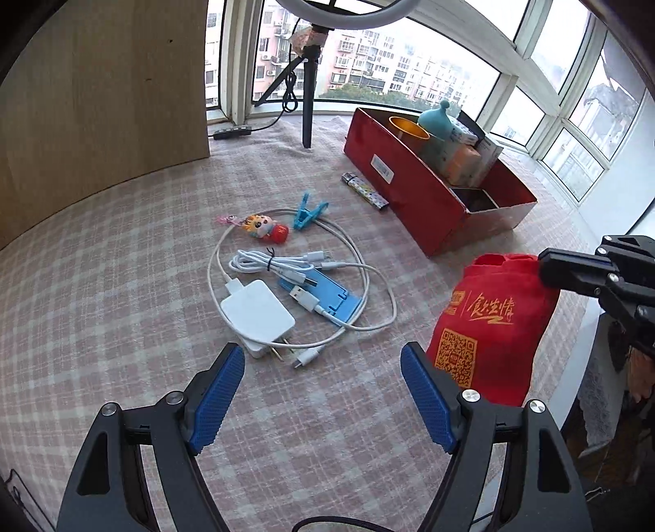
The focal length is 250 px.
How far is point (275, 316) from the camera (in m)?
0.204
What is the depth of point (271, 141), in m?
0.388
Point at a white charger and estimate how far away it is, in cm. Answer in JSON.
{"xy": [257, 315], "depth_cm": 20.1}
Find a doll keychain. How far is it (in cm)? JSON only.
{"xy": [266, 229], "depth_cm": 26.0}
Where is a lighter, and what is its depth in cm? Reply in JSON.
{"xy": [365, 190], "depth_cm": 33.8}
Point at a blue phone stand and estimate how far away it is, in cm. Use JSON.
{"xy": [328, 298], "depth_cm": 24.3}
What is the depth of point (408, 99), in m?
0.570
